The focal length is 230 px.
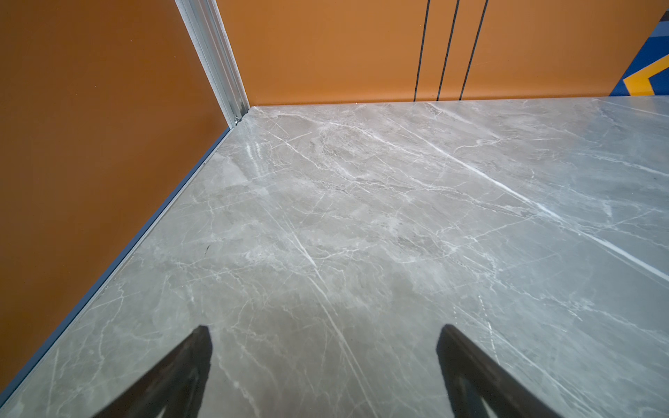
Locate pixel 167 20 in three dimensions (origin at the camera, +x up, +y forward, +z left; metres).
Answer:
(0.247, 0.334, 0.228)

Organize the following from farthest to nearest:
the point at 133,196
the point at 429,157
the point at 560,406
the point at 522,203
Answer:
the point at 133,196
the point at 429,157
the point at 522,203
the point at 560,406

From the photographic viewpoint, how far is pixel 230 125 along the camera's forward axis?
47.3 cm

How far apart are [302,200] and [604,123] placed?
0.368 metres

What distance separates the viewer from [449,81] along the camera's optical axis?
1.252 feet

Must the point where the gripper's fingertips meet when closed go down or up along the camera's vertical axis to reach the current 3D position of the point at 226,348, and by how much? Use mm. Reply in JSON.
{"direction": "down", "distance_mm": 44}

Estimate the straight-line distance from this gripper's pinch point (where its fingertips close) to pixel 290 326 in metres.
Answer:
0.087

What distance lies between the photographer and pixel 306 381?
14.8 cm

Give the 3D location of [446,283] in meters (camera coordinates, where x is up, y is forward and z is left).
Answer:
(-0.056, 0.178, -0.091)

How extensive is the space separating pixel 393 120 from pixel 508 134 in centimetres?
14.3

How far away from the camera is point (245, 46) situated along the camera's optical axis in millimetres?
405

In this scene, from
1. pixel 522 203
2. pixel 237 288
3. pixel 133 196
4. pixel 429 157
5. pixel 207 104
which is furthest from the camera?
pixel 207 104

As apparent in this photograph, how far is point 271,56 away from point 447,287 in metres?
0.423

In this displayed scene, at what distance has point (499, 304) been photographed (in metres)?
0.164

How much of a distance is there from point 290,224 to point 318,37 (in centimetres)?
30.4

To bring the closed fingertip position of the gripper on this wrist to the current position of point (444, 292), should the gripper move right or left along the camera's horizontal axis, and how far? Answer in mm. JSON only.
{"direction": "right", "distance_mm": 88}

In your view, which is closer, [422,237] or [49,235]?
[422,237]

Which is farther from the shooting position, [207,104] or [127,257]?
[207,104]

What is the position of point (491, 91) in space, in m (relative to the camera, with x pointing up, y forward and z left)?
(0.173, 0.379, -0.266)

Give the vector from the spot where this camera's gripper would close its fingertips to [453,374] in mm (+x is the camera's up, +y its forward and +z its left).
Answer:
(-8, -7, -48)

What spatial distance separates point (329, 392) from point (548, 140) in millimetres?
339

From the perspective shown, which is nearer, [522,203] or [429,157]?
[522,203]

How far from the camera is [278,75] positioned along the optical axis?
42.9 centimetres

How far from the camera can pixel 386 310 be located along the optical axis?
170 millimetres

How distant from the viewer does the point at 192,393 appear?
79 mm

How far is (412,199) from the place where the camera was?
0.778ft

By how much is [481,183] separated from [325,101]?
1.007 feet
